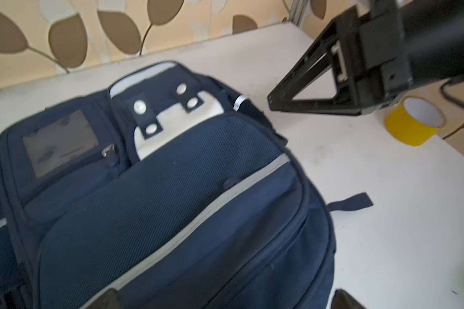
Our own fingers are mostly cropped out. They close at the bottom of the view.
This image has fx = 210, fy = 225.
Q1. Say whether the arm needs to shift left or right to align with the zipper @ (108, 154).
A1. Looks like left.

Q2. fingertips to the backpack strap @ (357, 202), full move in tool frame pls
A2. Move the gripper 21.9 centimeters to the right, 10.2 centimeters down and 23.9 centimeters forward.

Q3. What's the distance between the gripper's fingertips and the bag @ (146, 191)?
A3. About 13.6 centimeters from the bag @ (146, 191).

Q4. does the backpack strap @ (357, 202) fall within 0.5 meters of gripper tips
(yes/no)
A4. Yes.

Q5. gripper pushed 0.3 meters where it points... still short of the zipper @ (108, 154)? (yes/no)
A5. No.

